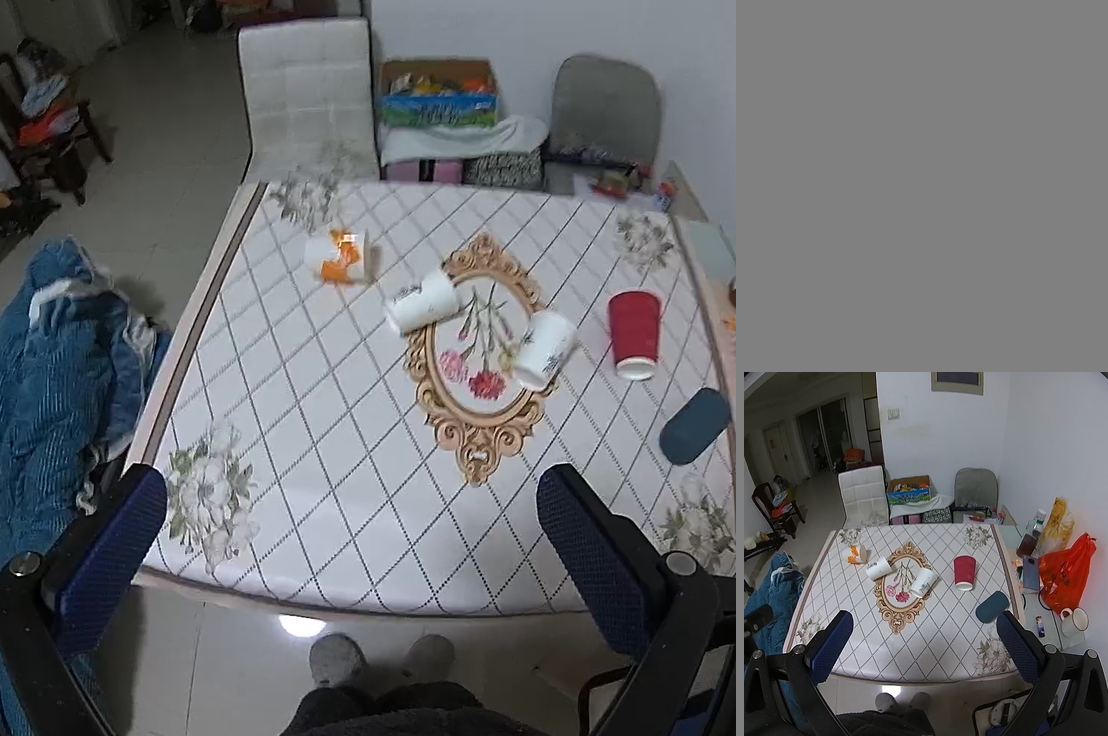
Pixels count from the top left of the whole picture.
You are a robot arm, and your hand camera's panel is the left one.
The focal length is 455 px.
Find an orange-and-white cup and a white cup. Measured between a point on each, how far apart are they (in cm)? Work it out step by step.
Orange-and-white cup: pixel (343, 266), depth: about 66.4 cm
White cup: pixel (422, 301), depth: about 61.2 cm
Gap across the image: about 12.2 cm
Depth gap = 66.4 - 61.2 = 5.2 cm
Straight-line distance = sqrt(gap across the image^2 + depth gap^2) = sqrt(12.2^2 + 5.2^2) = 13.3 cm
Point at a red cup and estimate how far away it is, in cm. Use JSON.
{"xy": [635, 335], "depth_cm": 55.3}
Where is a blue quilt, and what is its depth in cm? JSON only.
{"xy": [13, 394], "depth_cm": 95.8}
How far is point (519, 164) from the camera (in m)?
1.266
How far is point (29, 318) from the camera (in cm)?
101.3
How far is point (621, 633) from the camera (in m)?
0.066
